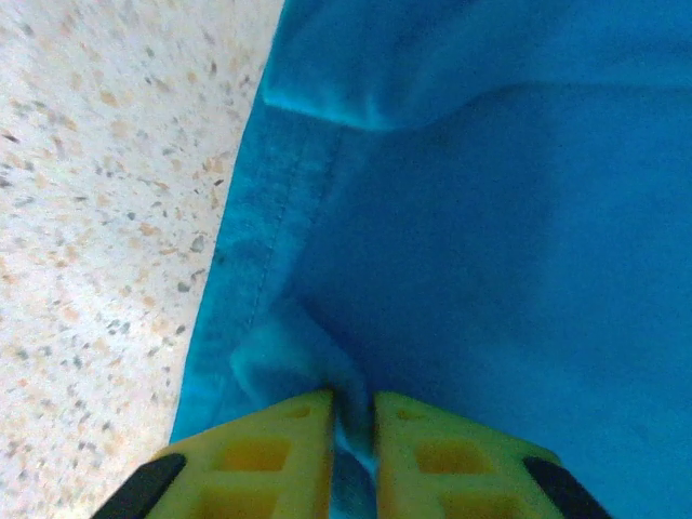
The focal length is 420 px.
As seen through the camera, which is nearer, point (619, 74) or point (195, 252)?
point (619, 74)

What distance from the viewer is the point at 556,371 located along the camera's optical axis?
0.090 m

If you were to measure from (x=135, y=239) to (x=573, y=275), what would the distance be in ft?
0.324

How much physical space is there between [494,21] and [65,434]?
14.8 centimetres

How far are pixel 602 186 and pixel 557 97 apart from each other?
0.76 inches

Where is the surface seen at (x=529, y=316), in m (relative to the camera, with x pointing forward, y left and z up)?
(0.088, -0.039, -0.012)

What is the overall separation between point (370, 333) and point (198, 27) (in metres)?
0.075

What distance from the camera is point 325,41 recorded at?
0.266 ft

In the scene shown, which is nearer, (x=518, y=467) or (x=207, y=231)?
(x=518, y=467)

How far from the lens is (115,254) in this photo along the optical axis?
103 millimetres

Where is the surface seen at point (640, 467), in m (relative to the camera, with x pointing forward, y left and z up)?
(0.092, -0.065, -0.046)

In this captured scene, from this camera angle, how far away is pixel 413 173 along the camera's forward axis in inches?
3.33

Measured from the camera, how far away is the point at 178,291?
10.2cm

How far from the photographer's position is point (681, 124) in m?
0.076

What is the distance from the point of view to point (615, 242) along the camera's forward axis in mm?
83

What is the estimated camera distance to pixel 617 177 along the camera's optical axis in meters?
0.080

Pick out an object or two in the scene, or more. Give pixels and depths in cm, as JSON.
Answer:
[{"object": "blue cloth", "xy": [314, 373], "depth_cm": 9.0}]

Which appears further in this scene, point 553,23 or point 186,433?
point 186,433
